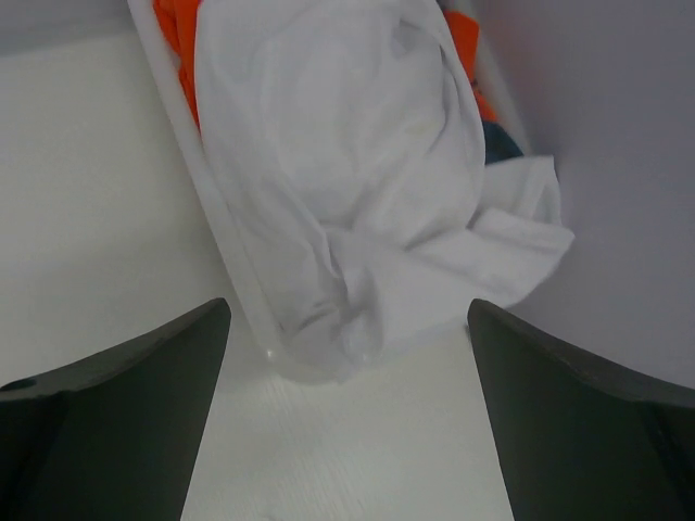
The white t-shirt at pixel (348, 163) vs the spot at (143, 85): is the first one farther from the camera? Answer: nope
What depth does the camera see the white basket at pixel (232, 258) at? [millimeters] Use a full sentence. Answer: Relative to the camera, the white basket at pixel (232, 258) sits at a depth of 277 mm.
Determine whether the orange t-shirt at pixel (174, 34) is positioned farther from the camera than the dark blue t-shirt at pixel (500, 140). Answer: nope
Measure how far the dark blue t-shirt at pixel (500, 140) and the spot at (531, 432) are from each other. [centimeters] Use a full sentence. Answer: Measured point to point, the dark blue t-shirt at pixel (500, 140) and the spot at (531, 432) are 28 cm apart.
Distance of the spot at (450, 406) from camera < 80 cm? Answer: yep
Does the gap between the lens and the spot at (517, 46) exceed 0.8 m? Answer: nope
